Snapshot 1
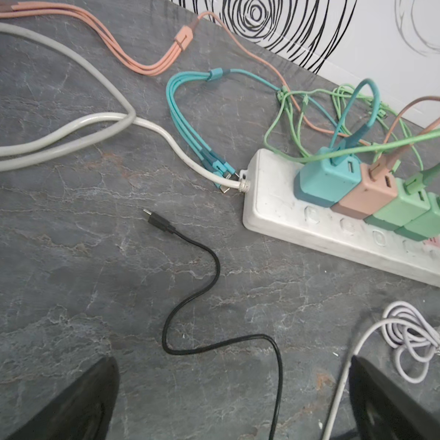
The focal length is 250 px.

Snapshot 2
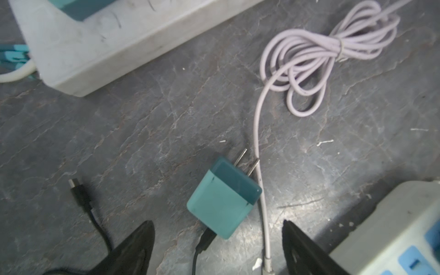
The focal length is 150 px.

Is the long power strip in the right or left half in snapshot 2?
left
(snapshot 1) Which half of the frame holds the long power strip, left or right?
right
